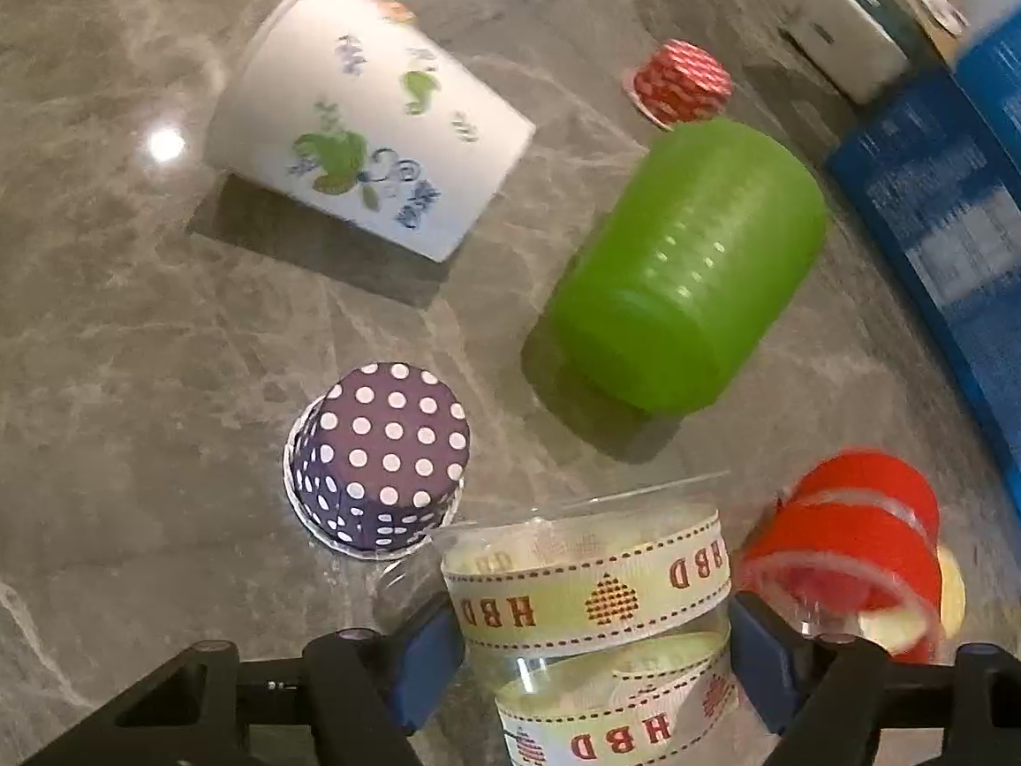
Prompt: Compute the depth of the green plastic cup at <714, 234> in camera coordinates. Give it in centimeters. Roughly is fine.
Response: 18cm

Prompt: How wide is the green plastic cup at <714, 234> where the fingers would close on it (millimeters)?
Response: 60mm

